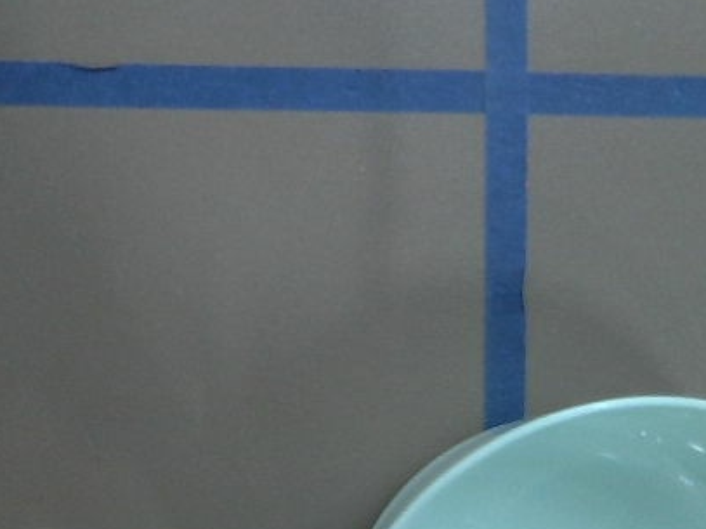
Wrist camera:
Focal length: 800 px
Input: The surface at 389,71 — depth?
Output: Roughly 18.8 centimetres from the viewpoint.
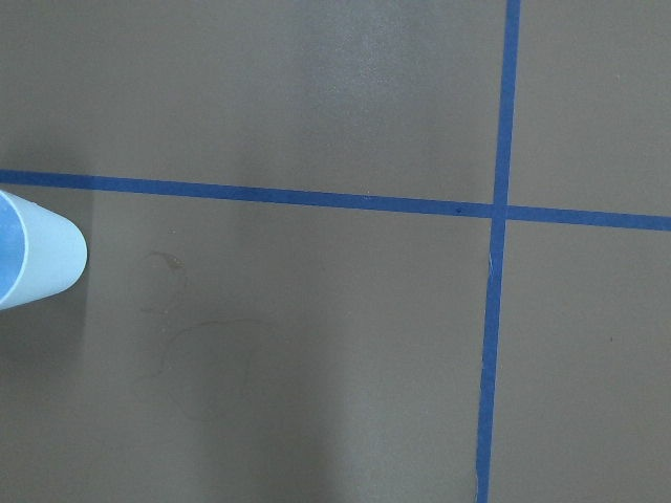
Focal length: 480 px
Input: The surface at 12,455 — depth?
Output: Roughly 34.2 centimetres from the viewpoint.
